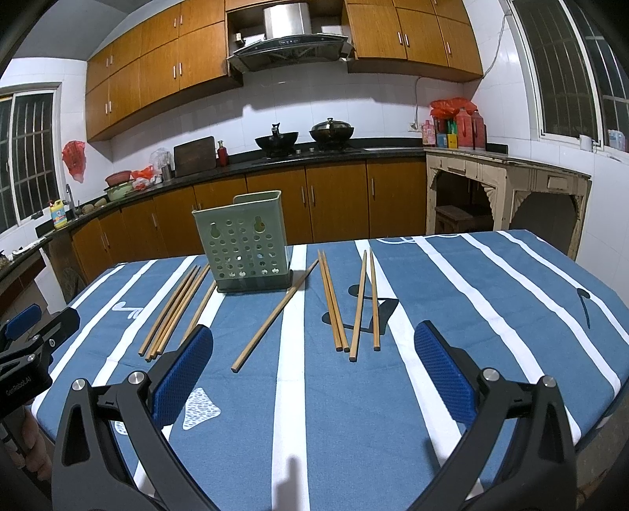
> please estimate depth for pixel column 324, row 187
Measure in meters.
About 1.488 meters from the camera.
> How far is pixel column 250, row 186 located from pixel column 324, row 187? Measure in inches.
Estimated: 18.7 inches.
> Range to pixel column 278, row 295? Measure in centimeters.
It's roughly 37.0 centimeters from the lens.
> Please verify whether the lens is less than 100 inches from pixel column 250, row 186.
Yep.
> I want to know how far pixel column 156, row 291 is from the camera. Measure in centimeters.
Somewhere near 40.8 centimeters.
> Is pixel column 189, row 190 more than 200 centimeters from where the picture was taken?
Nope.
